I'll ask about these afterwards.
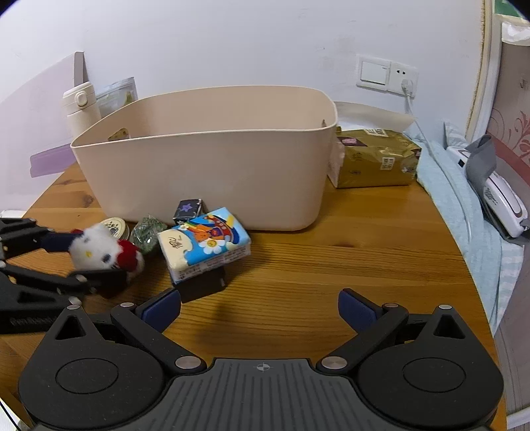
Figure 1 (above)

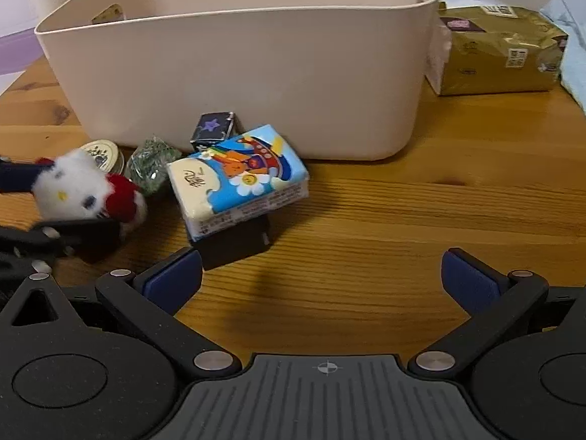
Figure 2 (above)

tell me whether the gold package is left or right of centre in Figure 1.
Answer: right
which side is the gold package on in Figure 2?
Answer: right
